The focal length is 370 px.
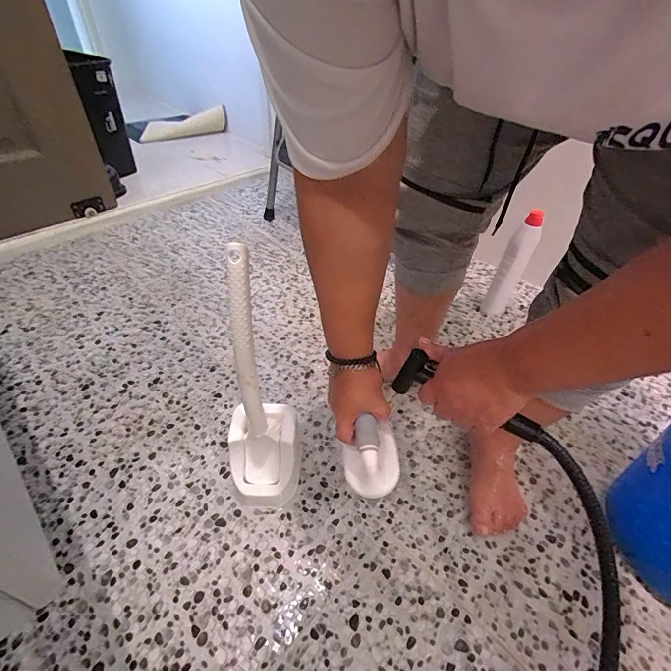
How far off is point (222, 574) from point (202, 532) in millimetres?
65

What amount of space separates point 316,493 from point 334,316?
344mm

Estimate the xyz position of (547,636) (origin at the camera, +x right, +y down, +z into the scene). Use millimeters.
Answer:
(271, 384, 473)

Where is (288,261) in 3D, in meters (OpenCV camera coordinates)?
(-0.133, -0.210, 1.049)

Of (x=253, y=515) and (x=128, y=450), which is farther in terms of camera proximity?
(x=128, y=450)

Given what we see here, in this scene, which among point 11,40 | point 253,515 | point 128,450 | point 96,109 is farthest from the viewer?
point 96,109

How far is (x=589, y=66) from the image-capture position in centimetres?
17.9

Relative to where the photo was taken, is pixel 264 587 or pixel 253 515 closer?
pixel 264 587

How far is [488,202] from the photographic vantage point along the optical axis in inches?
18.73

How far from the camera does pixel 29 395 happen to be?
69.0cm

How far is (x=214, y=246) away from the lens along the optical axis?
1.07 metres

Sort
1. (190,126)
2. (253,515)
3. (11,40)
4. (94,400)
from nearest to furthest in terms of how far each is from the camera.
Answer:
(253,515) → (94,400) → (11,40) → (190,126)

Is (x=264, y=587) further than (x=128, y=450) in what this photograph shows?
No

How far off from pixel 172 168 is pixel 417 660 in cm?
148.5

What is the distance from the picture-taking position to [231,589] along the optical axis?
1.616 ft

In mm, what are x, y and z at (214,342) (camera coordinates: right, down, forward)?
(-262, 15, 804)

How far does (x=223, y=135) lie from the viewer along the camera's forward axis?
156.1 centimetres

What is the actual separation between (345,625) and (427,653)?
0.10 meters

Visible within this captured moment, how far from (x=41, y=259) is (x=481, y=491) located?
45.65 inches

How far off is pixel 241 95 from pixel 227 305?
4.297ft

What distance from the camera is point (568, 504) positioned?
1.973ft

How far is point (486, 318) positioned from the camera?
3.003ft

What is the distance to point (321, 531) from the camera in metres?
0.55
